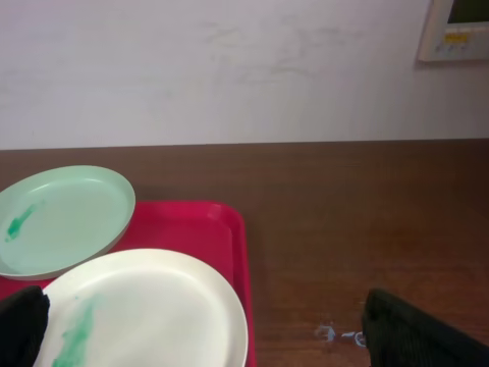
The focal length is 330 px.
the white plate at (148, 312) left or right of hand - Left
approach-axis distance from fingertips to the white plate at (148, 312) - 143 millimeters
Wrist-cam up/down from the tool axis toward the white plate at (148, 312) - Down
